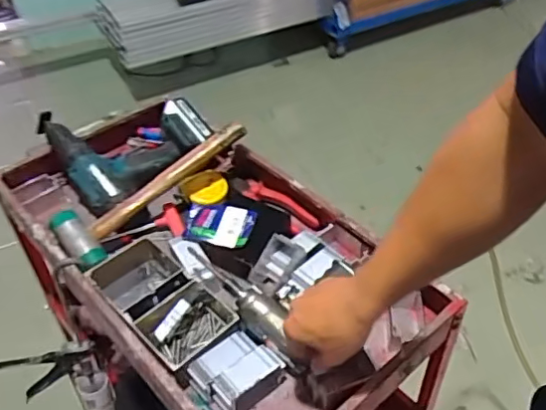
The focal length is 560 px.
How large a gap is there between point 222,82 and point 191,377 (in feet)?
6.159

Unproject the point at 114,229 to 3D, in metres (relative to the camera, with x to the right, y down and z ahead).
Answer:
(-0.234, 0.036, 0.831)

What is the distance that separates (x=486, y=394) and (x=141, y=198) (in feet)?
3.224

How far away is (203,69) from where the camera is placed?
2358mm

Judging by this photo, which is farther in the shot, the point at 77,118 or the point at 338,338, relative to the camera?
the point at 77,118

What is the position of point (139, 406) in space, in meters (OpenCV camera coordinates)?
(-0.210, 0.317, 0.884)

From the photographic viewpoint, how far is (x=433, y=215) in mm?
437

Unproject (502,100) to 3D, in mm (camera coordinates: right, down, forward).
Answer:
(161, -74, 391)

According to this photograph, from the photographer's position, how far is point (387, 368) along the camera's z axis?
629 millimetres

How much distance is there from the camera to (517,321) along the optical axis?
1.643m

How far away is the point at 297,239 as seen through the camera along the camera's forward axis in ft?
2.607

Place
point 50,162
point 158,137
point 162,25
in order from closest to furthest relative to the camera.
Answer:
1. point 50,162
2. point 158,137
3. point 162,25

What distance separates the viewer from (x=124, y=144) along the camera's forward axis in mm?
1005

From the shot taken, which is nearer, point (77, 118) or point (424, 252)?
point (424, 252)

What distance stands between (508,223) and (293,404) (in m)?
0.363

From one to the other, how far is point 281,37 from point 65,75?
91.6 cm

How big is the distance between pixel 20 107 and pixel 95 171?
159.1cm

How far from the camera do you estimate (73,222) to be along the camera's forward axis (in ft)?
2.624

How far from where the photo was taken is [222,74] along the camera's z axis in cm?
236.3

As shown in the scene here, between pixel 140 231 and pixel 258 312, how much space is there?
0.905ft

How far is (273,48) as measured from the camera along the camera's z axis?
8.088ft

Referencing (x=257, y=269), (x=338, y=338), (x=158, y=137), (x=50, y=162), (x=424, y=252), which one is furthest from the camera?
(x=158, y=137)
